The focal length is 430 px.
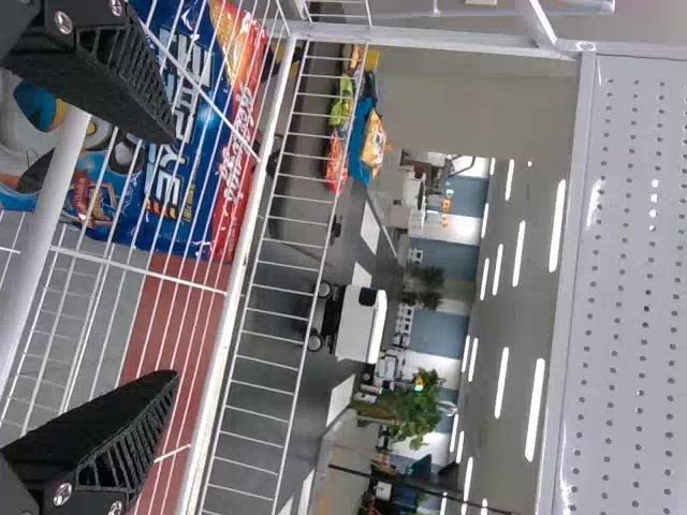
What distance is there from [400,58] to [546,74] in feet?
1.830

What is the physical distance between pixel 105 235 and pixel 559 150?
2016 millimetres

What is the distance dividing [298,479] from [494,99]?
4.515 m

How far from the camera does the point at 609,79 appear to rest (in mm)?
456

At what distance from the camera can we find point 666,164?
0.423 metres

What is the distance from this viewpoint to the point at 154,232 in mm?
422

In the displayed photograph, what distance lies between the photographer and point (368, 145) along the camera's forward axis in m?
1.509

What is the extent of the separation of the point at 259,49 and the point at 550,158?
189.0 cm

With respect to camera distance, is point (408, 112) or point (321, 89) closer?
point (321, 89)

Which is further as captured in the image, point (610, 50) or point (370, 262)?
point (370, 262)

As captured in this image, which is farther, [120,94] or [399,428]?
[399,428]

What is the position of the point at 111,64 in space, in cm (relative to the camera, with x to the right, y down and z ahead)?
(-6.5, -5.3, 11.5)

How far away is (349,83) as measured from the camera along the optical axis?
133.3cm

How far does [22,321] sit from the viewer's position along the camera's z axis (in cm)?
23.6

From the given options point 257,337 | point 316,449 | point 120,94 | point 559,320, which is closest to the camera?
point 120,94

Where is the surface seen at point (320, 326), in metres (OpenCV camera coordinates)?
(-0.278, 0.721, 4.247)

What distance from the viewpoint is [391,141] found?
7.231 ft

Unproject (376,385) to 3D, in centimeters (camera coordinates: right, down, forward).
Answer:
(54.4, 255.3, 823.1)

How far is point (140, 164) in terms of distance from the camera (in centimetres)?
40.2

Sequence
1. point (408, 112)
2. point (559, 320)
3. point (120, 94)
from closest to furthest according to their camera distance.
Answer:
point (120, 94) < point (559, 320) < point (408, 112)

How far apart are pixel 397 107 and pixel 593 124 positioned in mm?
1604

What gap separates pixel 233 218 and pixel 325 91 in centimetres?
89.8

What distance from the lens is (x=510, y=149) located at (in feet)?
6.667
